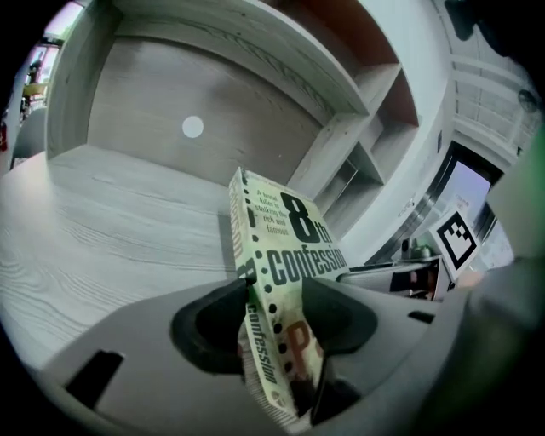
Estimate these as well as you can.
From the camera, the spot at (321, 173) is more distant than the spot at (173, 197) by 0.090 m.
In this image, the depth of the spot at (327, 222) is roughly 0.522 m.
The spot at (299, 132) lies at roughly 0.301 m from the camera.
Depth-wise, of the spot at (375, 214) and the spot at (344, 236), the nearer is the spot at (344, 236).
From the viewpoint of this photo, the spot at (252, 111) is 0.242 m away.
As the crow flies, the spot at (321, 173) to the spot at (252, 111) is 0.216 m.
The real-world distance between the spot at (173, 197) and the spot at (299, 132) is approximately 0.332 m.
